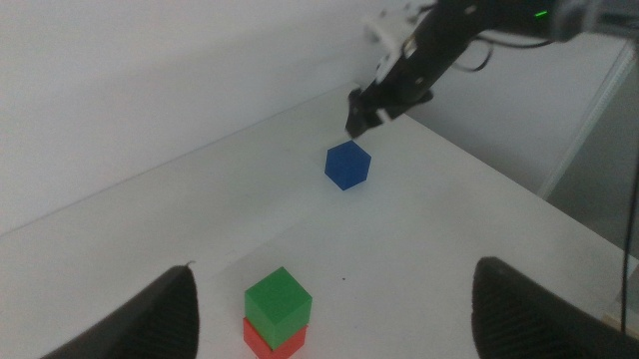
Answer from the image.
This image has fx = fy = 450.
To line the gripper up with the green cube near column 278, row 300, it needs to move 1.8in to the left.
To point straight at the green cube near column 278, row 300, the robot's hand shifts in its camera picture down.
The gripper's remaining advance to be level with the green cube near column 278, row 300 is 11.3in.
